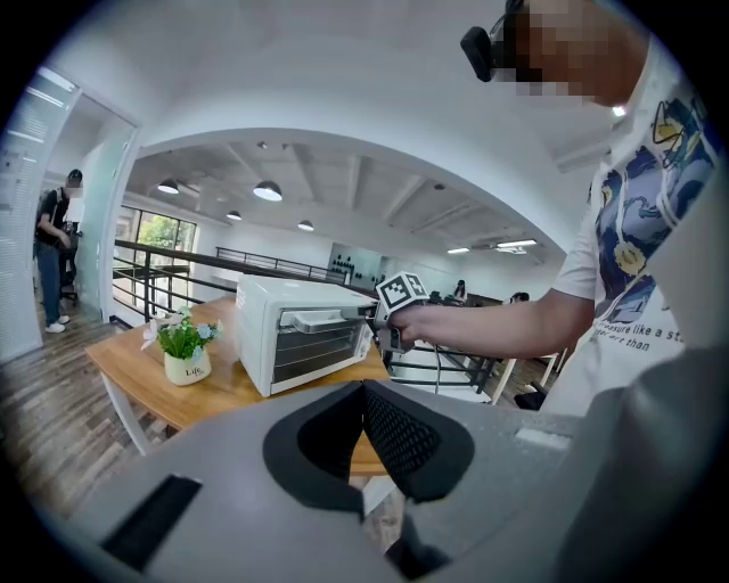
Prompt: camera to point (x=347, y=177) distance pls
I need it in m.
Response: 4.23 metres

Prompt: In three-dimensional space, how far apart are point (x=239, y=281) and point (x=238, y=158)? I need it in m.
Response: 4.90 metres

Prompt: Where along the depth axis is point (x=496, y=294), counting from the camera? I need it in m.
Response: 4.76 metres

Prompt: How far is point (x=329, y=369) from where the picture was taken? I need it in m.
Response: 0.54 metres

Prompt: Compare point (x=378, y=267) with point (x=239, y=281): which one is closer to the camera?
Response: point (x=239, y=281)

Prompt: What's the range from the camera to point (x=238, y=158)? I need it in m.
Response: 3.00 metres

Prompt: What is the direct line distance between point (x=439, y=287) and point (x=496, y=294)? I need it in m.
Response: 2.16 metres

